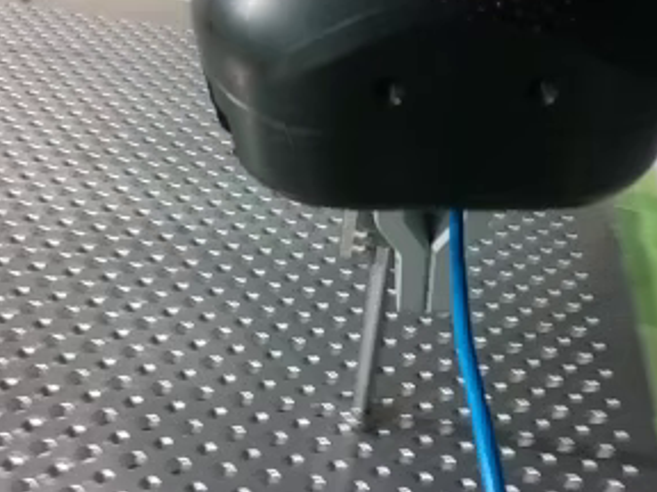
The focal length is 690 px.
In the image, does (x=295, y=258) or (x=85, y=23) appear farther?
(x=85, y=23)

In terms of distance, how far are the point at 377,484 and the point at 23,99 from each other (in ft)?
1.310

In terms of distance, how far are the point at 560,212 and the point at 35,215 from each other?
13.61 inches

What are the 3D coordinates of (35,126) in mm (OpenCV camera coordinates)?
(-208, -85, 513)

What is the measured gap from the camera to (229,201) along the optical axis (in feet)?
1.522

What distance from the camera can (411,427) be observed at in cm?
33.7

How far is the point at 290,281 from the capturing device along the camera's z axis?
414 mm

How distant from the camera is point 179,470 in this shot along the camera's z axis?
12.26 inches

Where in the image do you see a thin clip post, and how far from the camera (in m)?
(372, 331), 0.296 m

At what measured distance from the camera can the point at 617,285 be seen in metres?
0.430

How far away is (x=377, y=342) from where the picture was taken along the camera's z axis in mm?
301

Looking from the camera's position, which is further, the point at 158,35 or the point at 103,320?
the point at 158,35

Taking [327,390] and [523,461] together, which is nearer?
[523,461]

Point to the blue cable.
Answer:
(471, 365)

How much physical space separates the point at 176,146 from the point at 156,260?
0.401ft

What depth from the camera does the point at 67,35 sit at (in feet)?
2.036

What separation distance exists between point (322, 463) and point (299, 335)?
3.09 inches

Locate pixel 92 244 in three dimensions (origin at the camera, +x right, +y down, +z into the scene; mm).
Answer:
(-139, -1, 422)

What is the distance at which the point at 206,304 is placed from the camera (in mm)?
391
